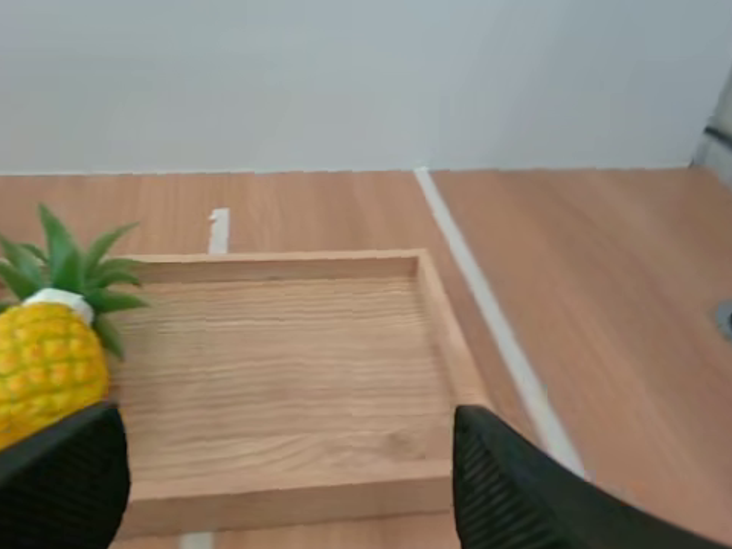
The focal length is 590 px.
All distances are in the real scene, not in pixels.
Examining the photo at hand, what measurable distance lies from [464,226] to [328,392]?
198 mm

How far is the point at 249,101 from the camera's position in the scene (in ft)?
1.467

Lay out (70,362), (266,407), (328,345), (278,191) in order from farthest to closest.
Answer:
(278,191), (328,345), (266,407), (70,362)

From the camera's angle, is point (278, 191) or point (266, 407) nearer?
point (266, 407)

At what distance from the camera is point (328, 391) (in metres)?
0.288

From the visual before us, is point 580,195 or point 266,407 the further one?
point 580,195

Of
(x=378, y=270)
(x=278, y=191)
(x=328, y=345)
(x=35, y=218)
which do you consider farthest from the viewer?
(x=278, y=191)

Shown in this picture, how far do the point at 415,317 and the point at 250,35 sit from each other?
9.41 inches

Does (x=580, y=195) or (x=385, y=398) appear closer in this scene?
(x=385, y=398)

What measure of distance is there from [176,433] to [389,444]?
95 mm

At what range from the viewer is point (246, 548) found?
230mm

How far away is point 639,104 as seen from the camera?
1.654ft

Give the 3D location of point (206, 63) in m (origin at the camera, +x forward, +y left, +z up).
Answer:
(0.425, 0.116, 0.154)

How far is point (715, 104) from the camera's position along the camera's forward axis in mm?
517

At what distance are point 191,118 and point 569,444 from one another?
0.347 m

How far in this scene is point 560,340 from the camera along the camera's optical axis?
13.50 inches

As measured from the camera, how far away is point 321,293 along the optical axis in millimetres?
348

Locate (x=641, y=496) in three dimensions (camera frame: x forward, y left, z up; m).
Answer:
(0.261, -0.121, -0.098)

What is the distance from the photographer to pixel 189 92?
43.6 centimetres

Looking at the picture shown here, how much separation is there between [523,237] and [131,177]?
0.306 m

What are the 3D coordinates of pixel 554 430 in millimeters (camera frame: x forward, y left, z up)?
(287, -91, -76)

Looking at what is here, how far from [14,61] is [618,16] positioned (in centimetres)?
44.7

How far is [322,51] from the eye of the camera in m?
0.433
